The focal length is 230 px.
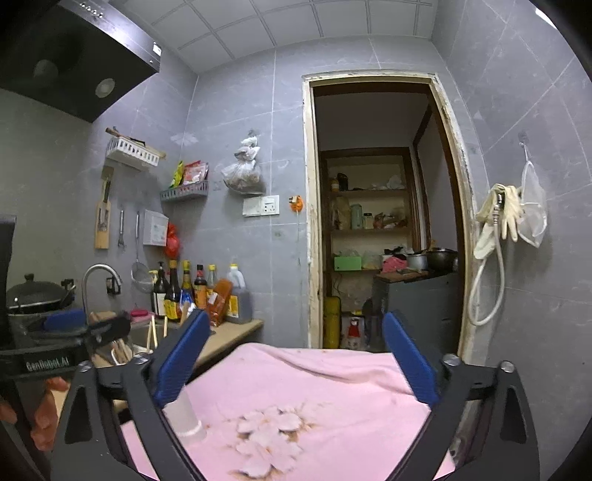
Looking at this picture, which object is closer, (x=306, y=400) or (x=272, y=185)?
(x=306, y=400)

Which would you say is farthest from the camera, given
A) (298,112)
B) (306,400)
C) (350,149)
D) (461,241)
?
(350,149)

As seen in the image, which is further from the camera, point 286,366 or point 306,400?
point 286,366

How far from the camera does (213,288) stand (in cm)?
98.2

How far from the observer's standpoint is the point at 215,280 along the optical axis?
102.0cm

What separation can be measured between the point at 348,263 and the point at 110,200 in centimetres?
185.4

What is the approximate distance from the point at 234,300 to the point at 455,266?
1.235 metres

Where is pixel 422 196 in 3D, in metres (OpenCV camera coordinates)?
(1.198, -0.469, 1.841)

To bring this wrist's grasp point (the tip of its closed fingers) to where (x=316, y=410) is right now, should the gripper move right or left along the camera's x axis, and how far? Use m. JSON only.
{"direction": "right", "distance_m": 0.039}

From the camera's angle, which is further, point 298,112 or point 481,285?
point 298,112

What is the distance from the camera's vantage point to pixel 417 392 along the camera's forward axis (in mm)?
68

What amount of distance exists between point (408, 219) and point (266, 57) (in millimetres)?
1837

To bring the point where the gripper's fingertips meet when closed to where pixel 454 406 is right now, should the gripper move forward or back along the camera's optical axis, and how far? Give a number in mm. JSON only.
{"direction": "back", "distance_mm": 84}

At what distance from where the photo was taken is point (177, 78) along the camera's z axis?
1005 mm

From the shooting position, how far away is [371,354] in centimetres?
51.5

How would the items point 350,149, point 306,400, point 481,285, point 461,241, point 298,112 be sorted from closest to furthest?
point 306,400
point 481,285
point 461,241
point 298,112
point 350,149

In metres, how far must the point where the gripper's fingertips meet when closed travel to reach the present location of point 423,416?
0.346

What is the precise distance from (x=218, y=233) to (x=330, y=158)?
5.326ft

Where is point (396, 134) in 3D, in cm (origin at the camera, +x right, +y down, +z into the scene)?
(101.5, -111.6, 189.3)

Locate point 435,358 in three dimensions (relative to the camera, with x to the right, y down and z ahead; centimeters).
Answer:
(5.6, 4.4, 6.9)

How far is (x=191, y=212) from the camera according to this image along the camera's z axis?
1096 millimetres

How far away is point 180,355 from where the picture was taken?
79 millimetres

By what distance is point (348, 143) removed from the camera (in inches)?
83.43

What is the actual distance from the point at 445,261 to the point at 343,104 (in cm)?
142.7

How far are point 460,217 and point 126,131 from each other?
1.605 m

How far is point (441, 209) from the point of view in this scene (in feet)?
4.673

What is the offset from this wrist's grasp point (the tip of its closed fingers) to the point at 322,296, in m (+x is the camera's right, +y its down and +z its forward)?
(0.124, 0.177, 0.827)
